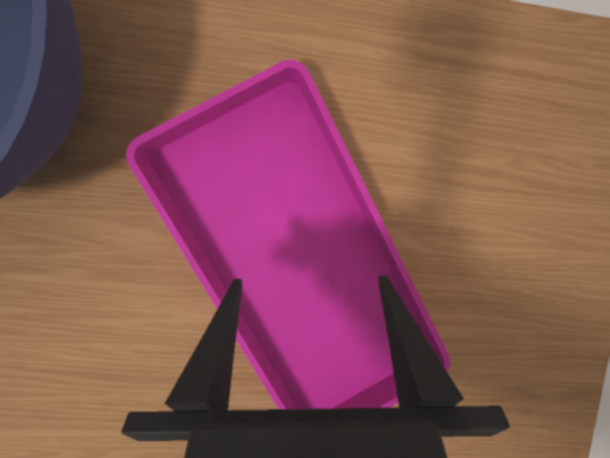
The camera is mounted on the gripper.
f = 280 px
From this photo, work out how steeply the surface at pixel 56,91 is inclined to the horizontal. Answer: roughly 72 degrees
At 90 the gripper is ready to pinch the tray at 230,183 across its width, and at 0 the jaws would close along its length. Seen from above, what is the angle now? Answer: roughly 63 degrees
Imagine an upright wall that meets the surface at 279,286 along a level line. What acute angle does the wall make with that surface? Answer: roughly 90 degrees
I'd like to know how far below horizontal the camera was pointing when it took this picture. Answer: roughly 82 degrees
